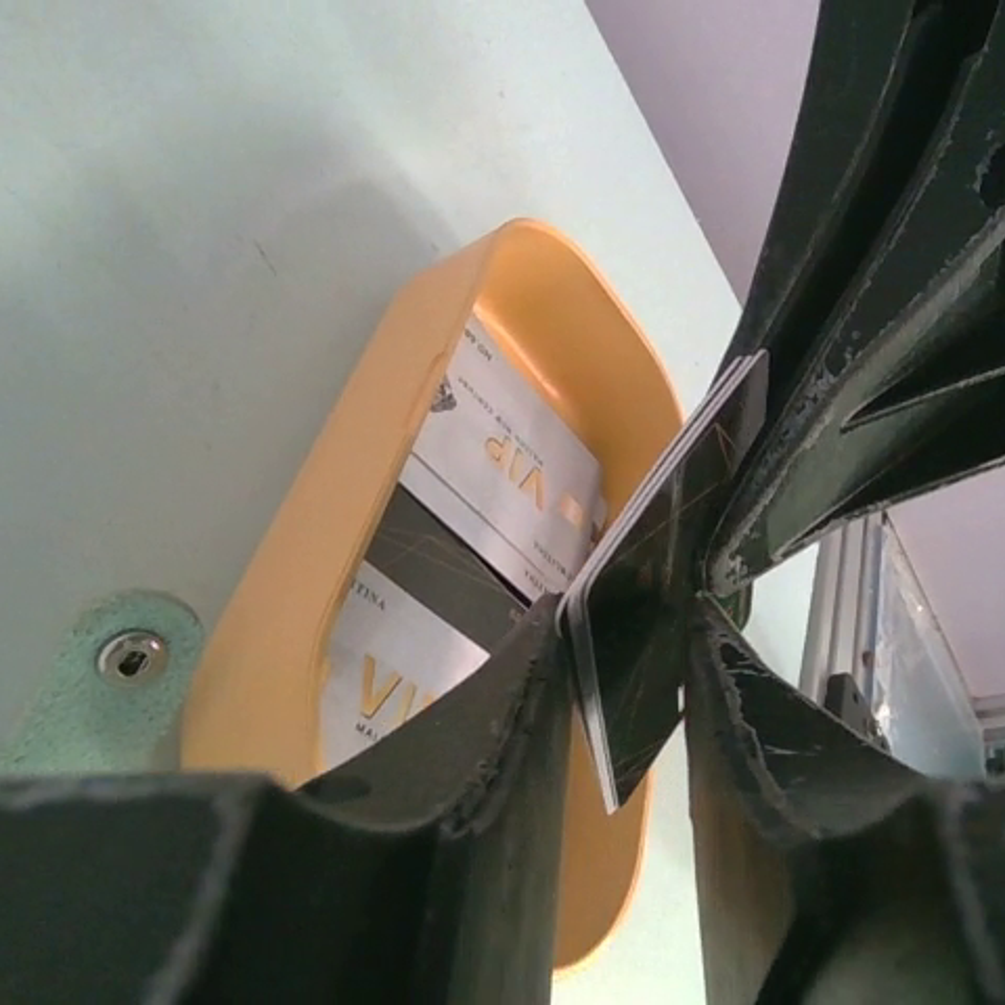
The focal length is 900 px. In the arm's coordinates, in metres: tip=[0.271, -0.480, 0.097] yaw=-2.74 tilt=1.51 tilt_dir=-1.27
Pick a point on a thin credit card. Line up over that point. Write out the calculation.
Thin credit card: at (622, 612)
Where the gripper would land: (627, 612)
Gap right in the picture ~ -0.007 m
Gap up in the picture ~ -0.004 m
Picture right, in the arm's axes = (cos(yaw), sin(yaw)) = (cos(-2.74), sin(-2.74)) = (-0.920, -0.391)
Picture up, in the arm's axes = (-sin(yaw), cos(yaw)) = (0.391, -0.920)
Move = gap right * picture right + gap up * picture up = -0.007 * (-0.920, -0.391) + (-0.004) * (0.391, -0.920) = (0.005, 0.006) m
Goal = tip + move = (0.271, -0.480) + (0.005, 0.006) = (0.276, -0.474) m
Distance to move = sqrt(0.005**2 + 0.006**2) = 0.008 m
Already lined up (within 0.02 m)? 0.008 < 0.02, so yes
